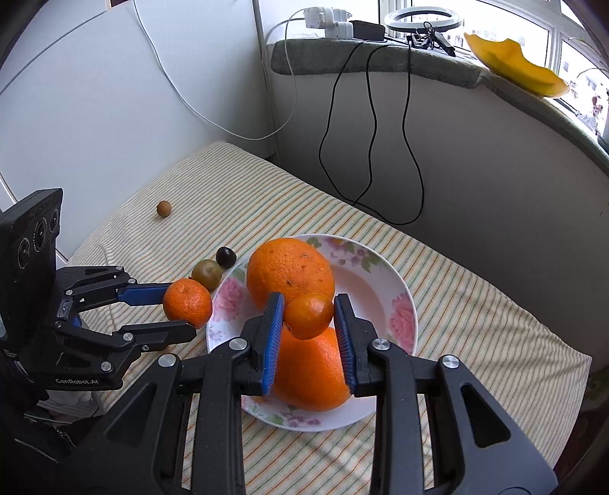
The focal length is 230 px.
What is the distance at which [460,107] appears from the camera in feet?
0.77

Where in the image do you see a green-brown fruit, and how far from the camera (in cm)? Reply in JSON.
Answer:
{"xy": [207, 272], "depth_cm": 22.9}

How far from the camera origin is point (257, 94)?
1.587 ft

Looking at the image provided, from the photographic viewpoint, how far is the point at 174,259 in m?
0.27

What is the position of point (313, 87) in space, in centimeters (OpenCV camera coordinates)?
(1.4, -29.9, 38.7)

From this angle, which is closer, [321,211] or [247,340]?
[247,340]

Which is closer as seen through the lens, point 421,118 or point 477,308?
point 477,308

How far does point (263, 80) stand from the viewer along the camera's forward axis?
18.46 inches

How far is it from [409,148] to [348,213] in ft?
0.57

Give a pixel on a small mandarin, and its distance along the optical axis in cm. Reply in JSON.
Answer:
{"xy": [308, 316], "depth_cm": 11.3}

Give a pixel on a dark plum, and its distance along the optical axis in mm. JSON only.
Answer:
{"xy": [226, 257], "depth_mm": 248}

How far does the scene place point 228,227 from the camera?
29.4 cm

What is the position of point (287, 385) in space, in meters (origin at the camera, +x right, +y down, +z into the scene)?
(-0.011, 0.091, 0.127)

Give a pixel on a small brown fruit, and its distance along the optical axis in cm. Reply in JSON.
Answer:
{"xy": [164, 208], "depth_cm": 31.7}

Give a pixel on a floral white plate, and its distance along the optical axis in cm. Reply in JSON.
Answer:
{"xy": [385, 274], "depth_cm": 20.3}

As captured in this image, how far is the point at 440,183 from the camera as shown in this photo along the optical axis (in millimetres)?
344

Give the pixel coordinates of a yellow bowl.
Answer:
(513, 66)

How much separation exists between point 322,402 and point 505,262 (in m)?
0.41

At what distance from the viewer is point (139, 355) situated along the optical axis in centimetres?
10.7

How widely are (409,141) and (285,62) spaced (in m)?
0.30

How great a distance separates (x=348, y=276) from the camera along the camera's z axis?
22.0cm

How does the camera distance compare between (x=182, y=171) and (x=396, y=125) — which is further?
(x=182, y=171)

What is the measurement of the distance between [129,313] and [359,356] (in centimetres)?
28.7
